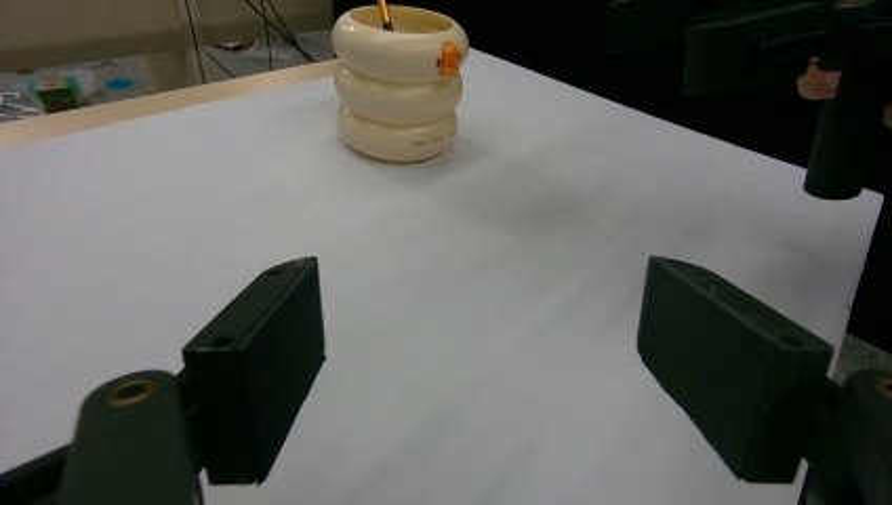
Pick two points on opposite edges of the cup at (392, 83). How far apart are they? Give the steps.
Physical size ≈ 9.6 cm
Opposite edges: (335, 83), (461, 83)
Apparent size = 461 - 335 = 126 px
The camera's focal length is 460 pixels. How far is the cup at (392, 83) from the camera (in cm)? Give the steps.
Depth = focal length · physical size / apparent size = 460 · 9.6 / 126 = 35.0 cm
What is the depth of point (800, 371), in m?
0.067
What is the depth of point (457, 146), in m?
0.410
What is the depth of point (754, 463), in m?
0.071
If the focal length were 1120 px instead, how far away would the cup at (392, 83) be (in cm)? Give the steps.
Depth = focal length · physical size / apparent size = 1120 · 9.6 / 126 = 85.3 cm
